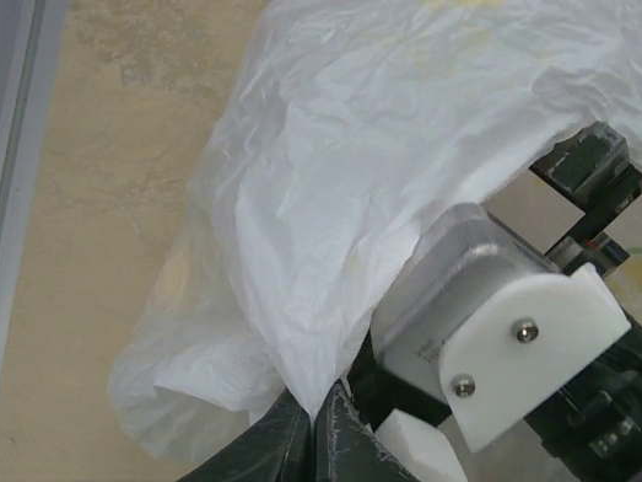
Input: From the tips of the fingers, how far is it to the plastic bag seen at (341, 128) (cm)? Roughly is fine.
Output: 8
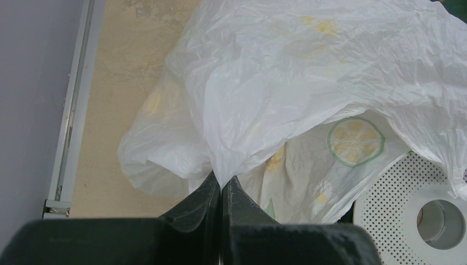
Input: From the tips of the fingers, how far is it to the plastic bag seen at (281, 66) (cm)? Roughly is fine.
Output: 8
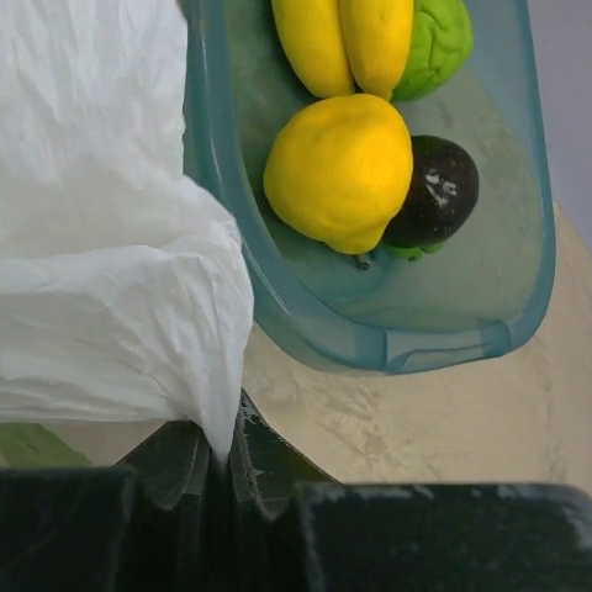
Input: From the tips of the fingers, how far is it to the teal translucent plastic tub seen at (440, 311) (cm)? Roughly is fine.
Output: 17
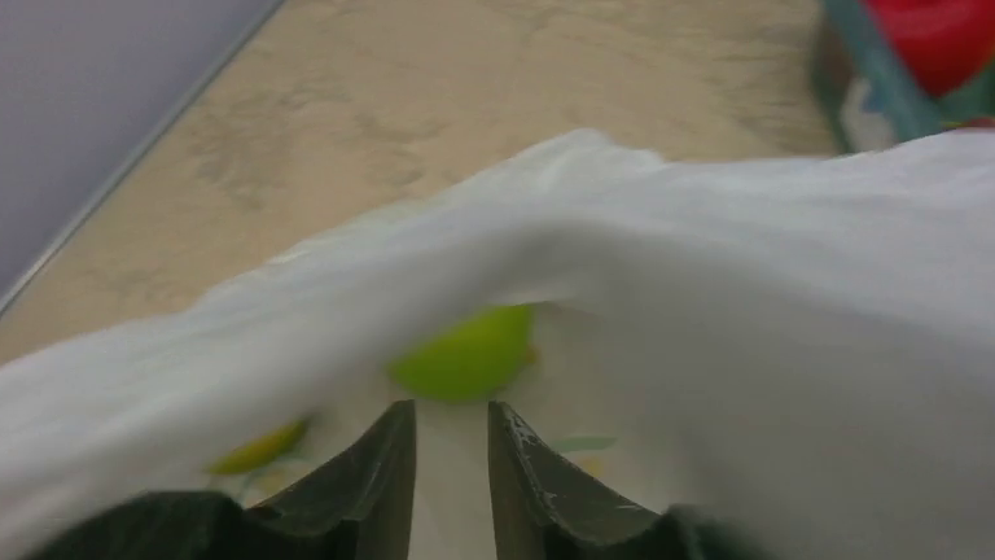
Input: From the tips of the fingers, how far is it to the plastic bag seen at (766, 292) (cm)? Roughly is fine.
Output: 15
